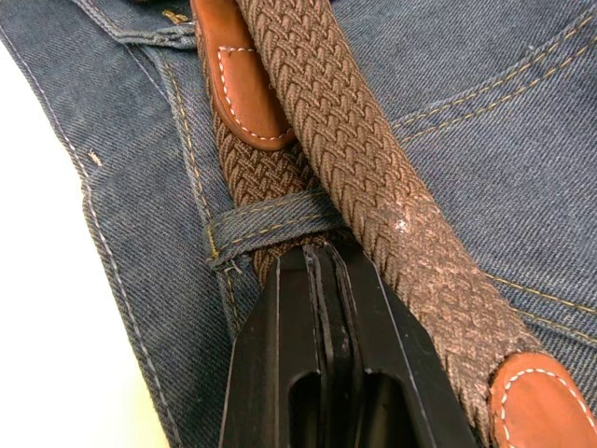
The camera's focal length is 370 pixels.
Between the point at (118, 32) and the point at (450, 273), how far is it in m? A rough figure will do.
0.14
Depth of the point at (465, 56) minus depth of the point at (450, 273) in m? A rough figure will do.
0.03
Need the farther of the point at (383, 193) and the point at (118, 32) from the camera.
point at (118, 32)
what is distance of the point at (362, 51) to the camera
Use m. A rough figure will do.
0.13
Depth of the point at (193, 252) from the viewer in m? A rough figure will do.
0.10
